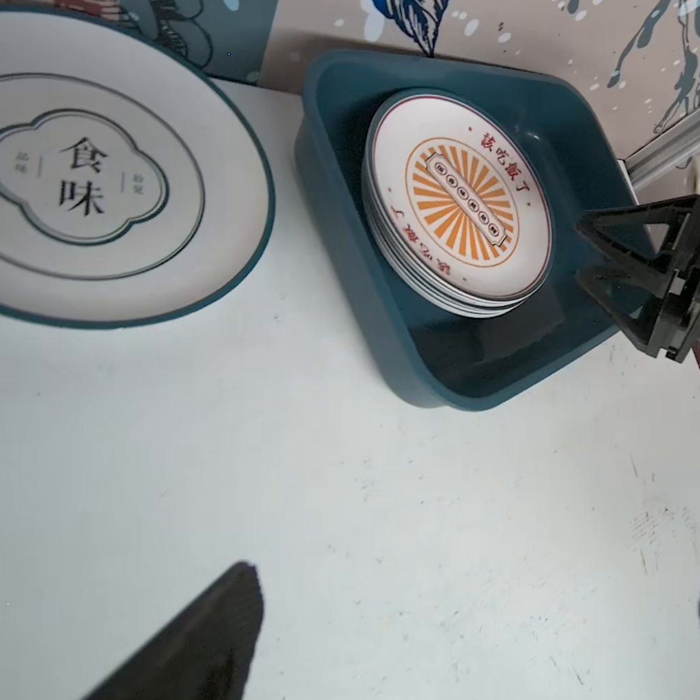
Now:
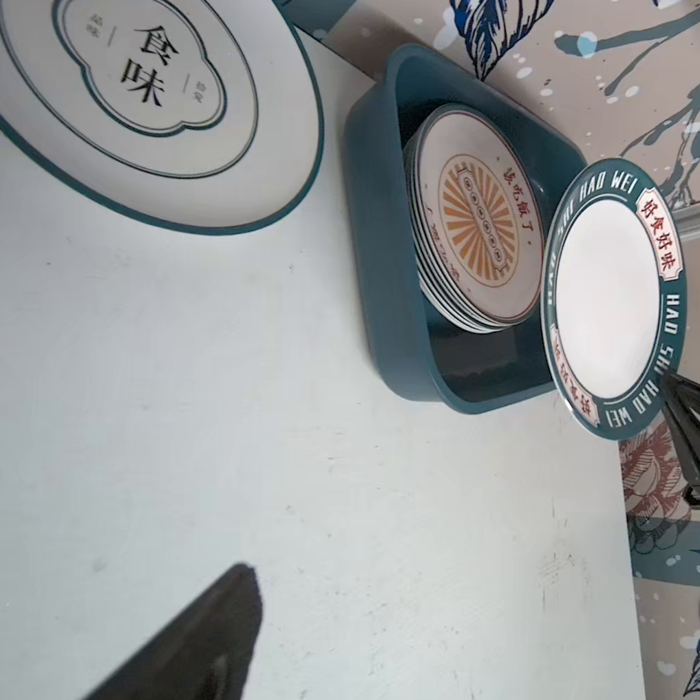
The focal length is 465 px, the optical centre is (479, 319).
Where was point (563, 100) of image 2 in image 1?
[526, 38]
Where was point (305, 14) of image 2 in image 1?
[230, 63]
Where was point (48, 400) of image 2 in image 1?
[69, 515]
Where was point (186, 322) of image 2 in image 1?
[182, 404]
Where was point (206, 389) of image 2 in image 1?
[217, 460]
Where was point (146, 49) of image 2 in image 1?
[76, 164]
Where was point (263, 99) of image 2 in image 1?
[204, 166]
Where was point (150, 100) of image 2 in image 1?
[92, 211]
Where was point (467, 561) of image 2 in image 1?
[542, 546]
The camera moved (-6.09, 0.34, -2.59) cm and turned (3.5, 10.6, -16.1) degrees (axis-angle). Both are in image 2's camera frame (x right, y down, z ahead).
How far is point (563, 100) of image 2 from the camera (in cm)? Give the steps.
Match in image 1: (526, 38)
Lens distortion: small, but non-square pixels can throw off triangulation
Depth ≈ 47.9 cm
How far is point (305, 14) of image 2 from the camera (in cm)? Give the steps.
Match in image 1: (230, 63)
Lens distortion: small, but non-square pixels can throw off triangulation
Depth ≈ 34.7 cm
